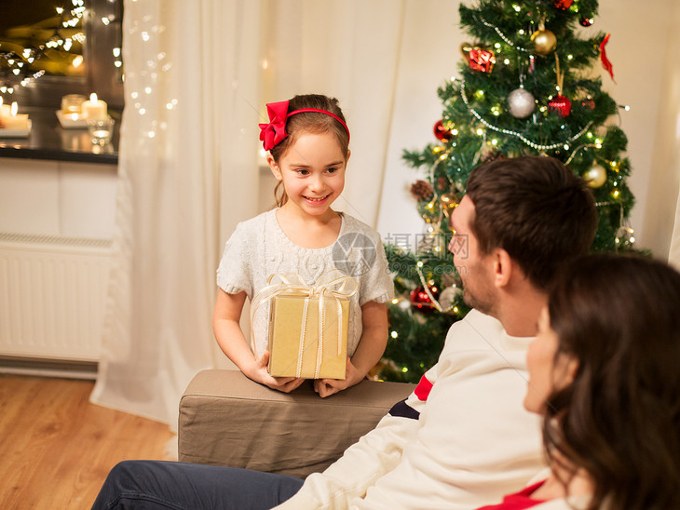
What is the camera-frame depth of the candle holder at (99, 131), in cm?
254.7
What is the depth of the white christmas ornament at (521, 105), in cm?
192.9
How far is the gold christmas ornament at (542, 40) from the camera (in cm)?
189.2
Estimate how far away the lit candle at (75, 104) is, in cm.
266.0
